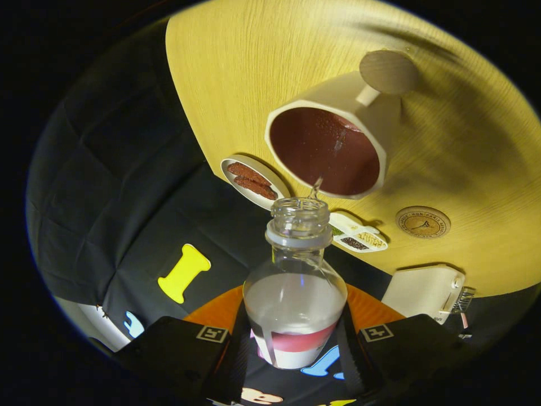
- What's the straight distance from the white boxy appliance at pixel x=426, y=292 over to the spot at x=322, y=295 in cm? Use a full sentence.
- The spot at x=322, y=295 lies at a distance from the white boxy appliance at pixel x=426, y=292 of about 37.6 centimeters.
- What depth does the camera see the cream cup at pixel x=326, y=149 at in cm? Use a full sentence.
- Looking through the camera, the cream cup at pixel x=326, y=149 is about 14.3 centimeters away.
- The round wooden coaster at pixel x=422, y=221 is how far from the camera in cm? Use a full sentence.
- The round wooden coaster at pixel x=422, y=221 appears at a camera distance of 22.1 centimeters.
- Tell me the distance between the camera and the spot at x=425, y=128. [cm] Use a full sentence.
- The camera sees the spot at x=425, y=128 at a depth of 11.7 centimeters.
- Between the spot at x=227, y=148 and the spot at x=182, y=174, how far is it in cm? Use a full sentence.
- In the real scene, the spot at x=182, y=174 and the spot at x=227, y=148 are separated by 57.3 centimeters, point to point.
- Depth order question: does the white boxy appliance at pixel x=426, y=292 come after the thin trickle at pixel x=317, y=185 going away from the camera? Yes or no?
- Yes.
